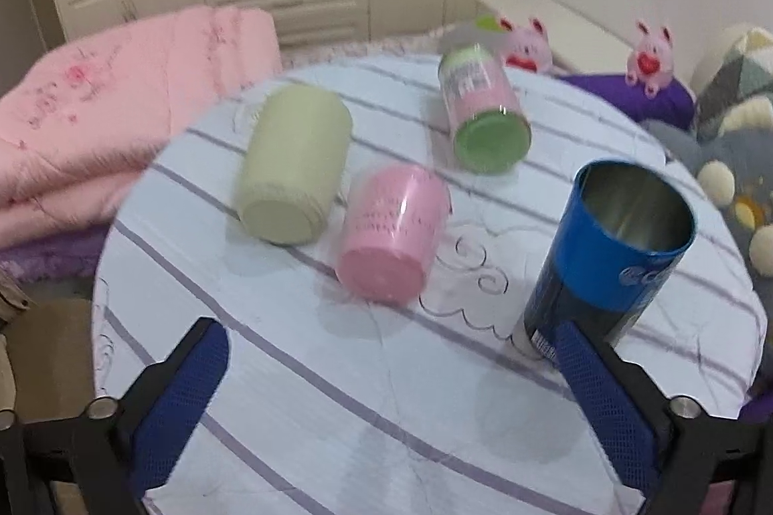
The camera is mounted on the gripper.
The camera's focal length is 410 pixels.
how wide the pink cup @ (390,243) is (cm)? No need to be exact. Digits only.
6
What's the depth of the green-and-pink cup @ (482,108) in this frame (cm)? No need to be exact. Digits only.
31
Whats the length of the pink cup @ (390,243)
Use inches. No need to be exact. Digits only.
3
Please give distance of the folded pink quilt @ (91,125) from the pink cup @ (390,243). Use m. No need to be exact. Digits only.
0.81
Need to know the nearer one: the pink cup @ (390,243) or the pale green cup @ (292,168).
pink cup
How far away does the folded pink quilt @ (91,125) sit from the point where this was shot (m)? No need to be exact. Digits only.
0.69
